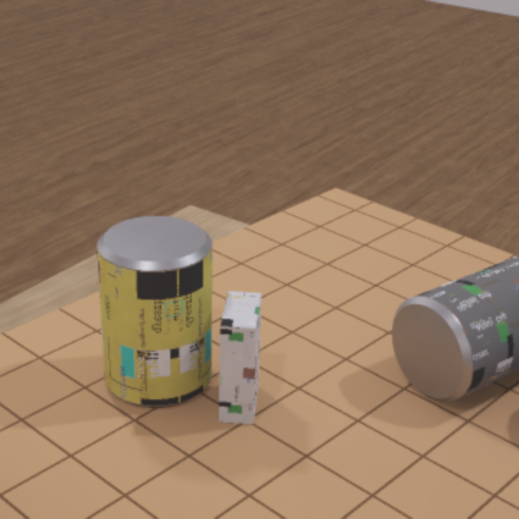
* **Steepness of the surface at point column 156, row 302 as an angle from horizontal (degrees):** 90
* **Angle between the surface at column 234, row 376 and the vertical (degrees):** 0
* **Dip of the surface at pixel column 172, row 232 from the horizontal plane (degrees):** 0
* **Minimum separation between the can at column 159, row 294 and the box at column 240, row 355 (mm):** 10
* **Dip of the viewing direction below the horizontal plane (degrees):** 28
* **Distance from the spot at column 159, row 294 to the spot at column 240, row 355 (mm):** 63
